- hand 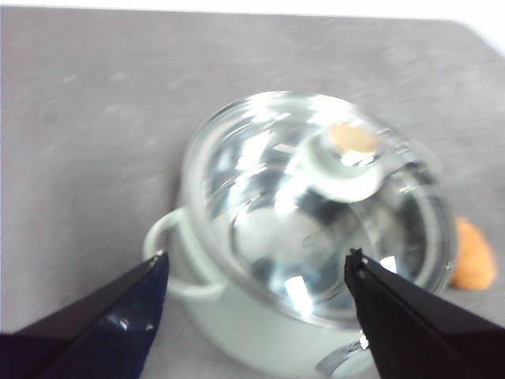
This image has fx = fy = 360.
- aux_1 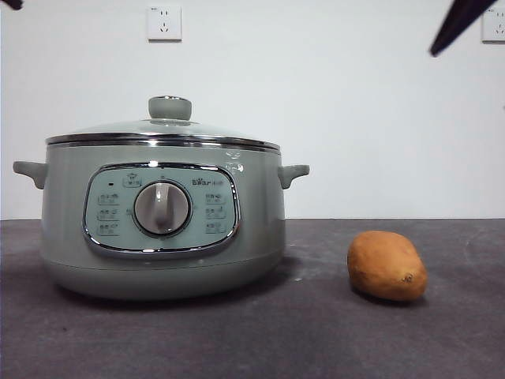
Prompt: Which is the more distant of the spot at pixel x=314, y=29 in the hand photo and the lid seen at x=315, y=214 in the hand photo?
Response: The spot at pixel x=314, y=29 in the hand photo, by depth.

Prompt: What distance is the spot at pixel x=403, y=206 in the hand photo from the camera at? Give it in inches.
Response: Close to 14.3 inches.

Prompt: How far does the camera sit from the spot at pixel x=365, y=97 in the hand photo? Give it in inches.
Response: The camera is 26.2 inches from the spot at pixel x=365, y=97 in the hand photo.

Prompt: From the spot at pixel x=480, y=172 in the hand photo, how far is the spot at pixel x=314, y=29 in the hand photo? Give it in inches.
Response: I'd say 17.4 inches.

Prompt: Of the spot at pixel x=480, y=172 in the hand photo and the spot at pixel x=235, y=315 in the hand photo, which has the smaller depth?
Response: The spot at pixel x=235, y=315 in the hand photo is the nearer one.

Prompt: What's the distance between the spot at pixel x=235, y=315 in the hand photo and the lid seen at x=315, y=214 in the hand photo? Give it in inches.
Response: 8.5 inches

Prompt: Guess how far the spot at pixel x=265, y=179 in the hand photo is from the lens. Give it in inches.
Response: The camera is 16.8 inches from the spot at pixel x=265, y=179 in the hand photo.

